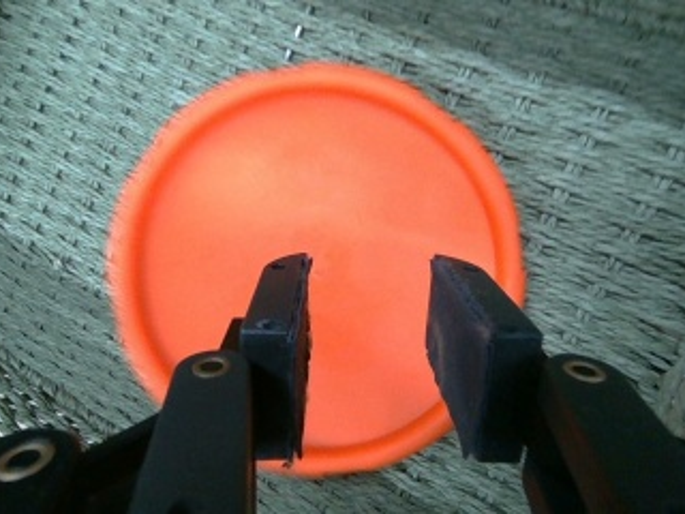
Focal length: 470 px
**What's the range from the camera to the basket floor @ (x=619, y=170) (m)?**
Roughly 0.169 m.

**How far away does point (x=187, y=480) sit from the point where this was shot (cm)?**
Depth: 4.7 cm.

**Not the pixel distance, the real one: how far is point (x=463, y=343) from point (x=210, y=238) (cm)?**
Just about 13.4 cm.

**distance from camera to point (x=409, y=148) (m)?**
The depth is 0.174 m.

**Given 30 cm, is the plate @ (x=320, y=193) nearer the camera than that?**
yes

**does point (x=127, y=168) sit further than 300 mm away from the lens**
no

